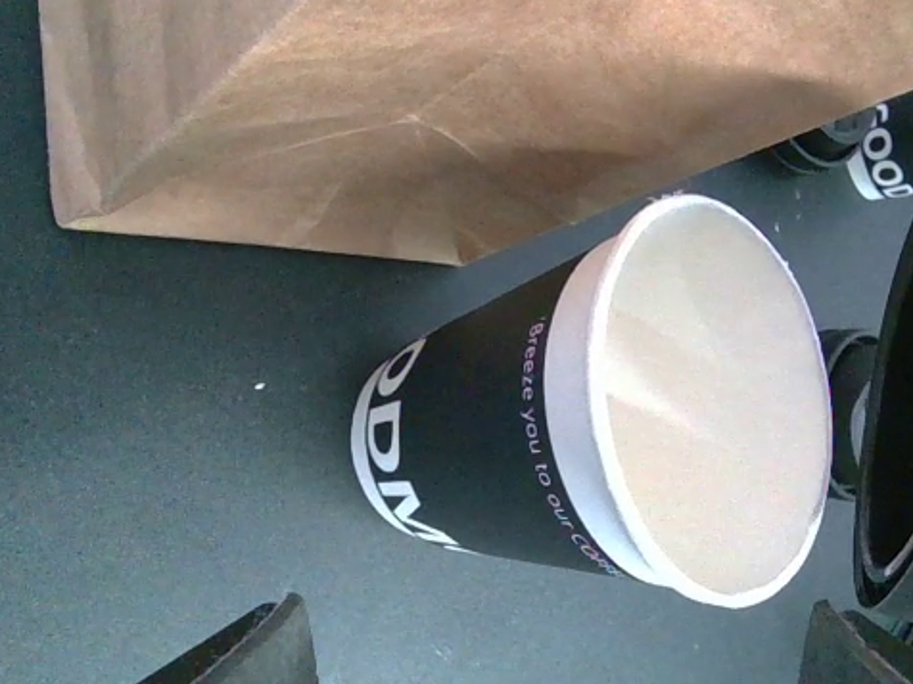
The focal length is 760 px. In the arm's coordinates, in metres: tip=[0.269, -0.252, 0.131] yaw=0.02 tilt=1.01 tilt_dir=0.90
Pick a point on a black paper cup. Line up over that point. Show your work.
Black paper cup: at (541, 407)
Going straight down, the gripper lands at: (198, 618)
Error right in the image ≈ 0.027 m
Error up in the image ≈ 0.041 m
Image right, in the arm's axes = (cos(yaw), sin(yaw)) = (cos(0.02), sin(0.02)) = (1.000, 0.020)
Image up, in the arm's axes = (-sin(yaw), cos(yaw)) = (-0.020, 1.000)
Move = error right · image right + error up · image up = 0.027 · (1.000, 0.020) + 0.041 · (-0.020, 1.000) = (0.026, 0.042) m
Target = tip + move = (0.269, -0.252) + (0.026, 0.042) = (0.295, -0.210) m
Distance to move = √(0.026² + 0.042²) = 0.049 m
Lined up before moving (within 0.02 m)? 0.049 ≥ 0.02, so no
